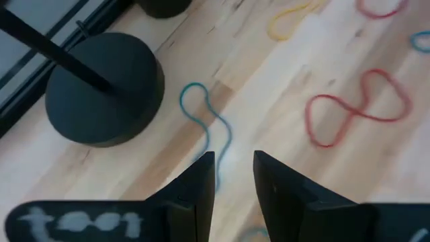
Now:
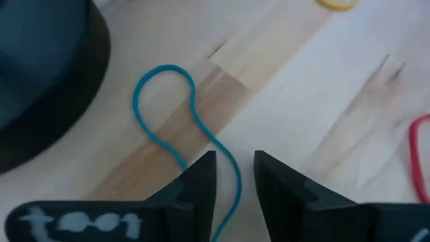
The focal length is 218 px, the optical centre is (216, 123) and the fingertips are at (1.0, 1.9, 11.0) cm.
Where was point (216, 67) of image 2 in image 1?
[217, 80]
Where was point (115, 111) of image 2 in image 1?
[172, 107]
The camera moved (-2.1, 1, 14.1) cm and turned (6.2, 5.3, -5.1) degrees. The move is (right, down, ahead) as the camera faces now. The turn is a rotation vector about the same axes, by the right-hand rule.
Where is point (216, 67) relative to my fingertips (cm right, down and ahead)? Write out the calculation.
In image 1: (217, 80)
Lens distortion: small
With the camera's turn undone = (217, 80) rotated by (-6.2, -5.3, 5.1) degrees = (200, 103)
Parallax in y = 103 − 67 = 36 px
Pixels from centre = 103 − 123 = -20 px
Depth = (focal length × move down − pixels from centre × move ahead) / parallax = (218 × 1 − (-20) × 14.1) / 36 = (218 − (-282)) / 36 = 500 / 36 = 13.9 cm
Right of the camera = (x − centre x) × depth / focal length = (216 − 216) × 13.9 / 218 = 0.0 cm
Down from the camera = (y − centre y) × depth / focal length = (67 − 123) × 13.9 / 218 = -3.6 cm
Offset = (right, down, depth) − fingertips = (0.0, -3.6, 13.9) − (1.0, 1.9, 11.0) = (-1.0, -5.5, 2.9) cm
Between the fingers? no
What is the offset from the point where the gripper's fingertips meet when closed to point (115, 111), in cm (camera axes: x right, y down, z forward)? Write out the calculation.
In image 1: (172, 107)
Lens distortion: small
With the camera's turn undone = (172, 107) rotated by (-6.2, -5.3, 5.1) degrees = (151, 126)
Parallax in x = 151 − 115 = 36 px
Pixels from centre = 151 − 216 = -65 px
Depth = (focal length × move right − pixels from centre × move ahead) / parallax = (218 × (-2.1) − (-65) × 14.1) / 36 = (-457.8 − (-916.5)) / 36 = 458.7 / 36 = 12.7 cm
Right of the camera = (x − centre x) × depth / focal length = (115 − 216) × 12.7 / 218 = -5.9 cm
Down from the camera = (y − centre y) × depth / focal length = (111 − 123) × 12.7 / 218 = -0.7 cm
Offset = (right, down, depth) − fingertips = (-5.9, -0.7, 12.7) − (1.0, 1.9, 11.0) = (-6.9, -2.6, 1.7) cm
Between the fingers? no
